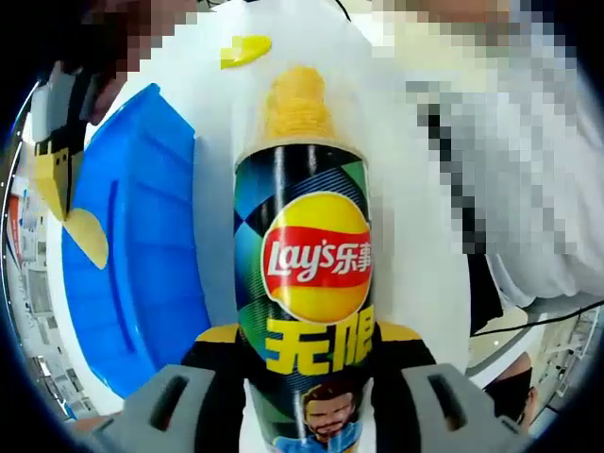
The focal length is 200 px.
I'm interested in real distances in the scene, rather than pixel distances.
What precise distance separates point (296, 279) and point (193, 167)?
0.481 feet

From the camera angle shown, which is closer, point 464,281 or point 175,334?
point 175,334

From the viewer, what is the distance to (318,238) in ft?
0.21

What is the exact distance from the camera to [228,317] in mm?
130

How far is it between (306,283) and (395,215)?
0.09 meters

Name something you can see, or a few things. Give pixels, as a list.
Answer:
- blue box (132,255)
- yellow lid (243,49)
- chip (87,236)

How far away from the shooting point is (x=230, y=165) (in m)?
0.14

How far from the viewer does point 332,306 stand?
0.06 m

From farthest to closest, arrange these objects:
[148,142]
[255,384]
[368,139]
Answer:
[368,139]
[148,142]
[255,384]

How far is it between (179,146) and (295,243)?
141 millimetres

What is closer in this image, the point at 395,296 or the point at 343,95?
the point at 395,296

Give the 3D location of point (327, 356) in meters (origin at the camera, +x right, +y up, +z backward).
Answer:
(0.007, -0.045, -0.061)

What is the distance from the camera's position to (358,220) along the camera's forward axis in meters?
0.07

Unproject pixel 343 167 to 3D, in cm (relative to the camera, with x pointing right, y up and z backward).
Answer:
(1.3, 2.3, -7.1)

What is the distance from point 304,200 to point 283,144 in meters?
0.02

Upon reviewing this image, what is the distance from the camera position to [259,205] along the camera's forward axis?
7.0 centimetres

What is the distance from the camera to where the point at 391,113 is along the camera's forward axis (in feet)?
0.45

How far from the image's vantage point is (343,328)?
0.210 feet
